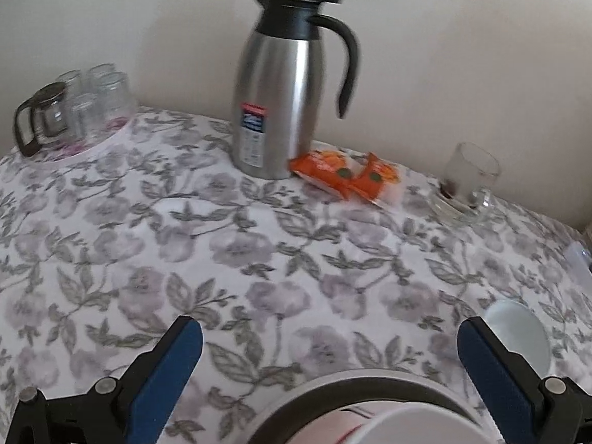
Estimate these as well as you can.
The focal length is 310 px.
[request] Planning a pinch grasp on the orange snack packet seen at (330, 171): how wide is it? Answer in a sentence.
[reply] The width across the orange snack packet seen at (330, 171) works out to 8.3 cm.
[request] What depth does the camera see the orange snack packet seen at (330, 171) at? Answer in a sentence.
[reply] Relative to the camera, the orange snack packet seen at (330, 171) sits at a depth of 44.8 cm.
